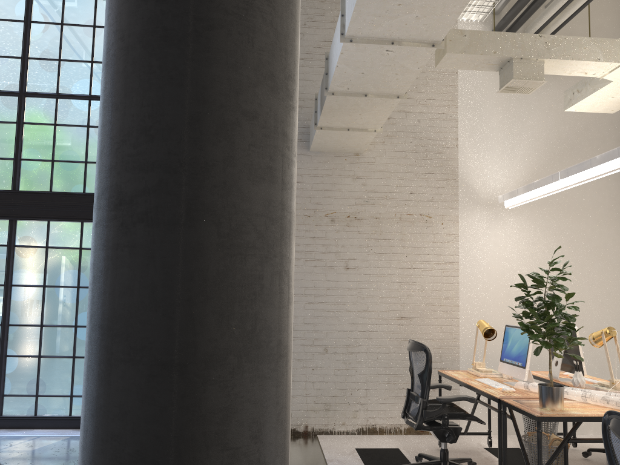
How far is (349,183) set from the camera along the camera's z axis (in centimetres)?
586

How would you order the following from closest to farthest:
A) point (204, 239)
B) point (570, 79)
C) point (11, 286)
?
point (204, 239) < point (11, 286) < point (570, 79)

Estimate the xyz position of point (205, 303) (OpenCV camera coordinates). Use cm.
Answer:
(-23, 14, 118)

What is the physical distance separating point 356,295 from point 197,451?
4.66m

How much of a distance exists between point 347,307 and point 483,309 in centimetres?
150

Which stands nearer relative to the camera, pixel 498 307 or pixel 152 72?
pixel 152 72

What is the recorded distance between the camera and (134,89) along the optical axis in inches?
48.9

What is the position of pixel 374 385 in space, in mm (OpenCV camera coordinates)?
(682, 1529, 5676)

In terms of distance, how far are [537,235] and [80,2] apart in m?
5.81

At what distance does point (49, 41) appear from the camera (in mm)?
6059

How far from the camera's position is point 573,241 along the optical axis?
19.7ft

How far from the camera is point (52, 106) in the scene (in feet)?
19.7

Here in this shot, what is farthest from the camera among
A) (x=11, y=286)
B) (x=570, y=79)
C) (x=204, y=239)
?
(x=570, y=79)

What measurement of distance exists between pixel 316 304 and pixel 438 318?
4.34 ft

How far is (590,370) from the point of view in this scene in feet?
19.3

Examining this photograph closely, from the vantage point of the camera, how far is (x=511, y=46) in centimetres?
366

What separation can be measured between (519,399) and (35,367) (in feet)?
15.8

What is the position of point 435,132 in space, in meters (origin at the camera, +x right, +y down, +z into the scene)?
(1.40, -1.21, 5.99)

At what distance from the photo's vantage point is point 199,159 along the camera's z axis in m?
1.21

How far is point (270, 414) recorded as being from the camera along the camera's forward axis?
1269mm

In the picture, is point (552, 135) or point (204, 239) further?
point (552, 135)

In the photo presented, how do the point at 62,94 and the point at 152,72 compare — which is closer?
the point at 152,72

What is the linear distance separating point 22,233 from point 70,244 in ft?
1.74
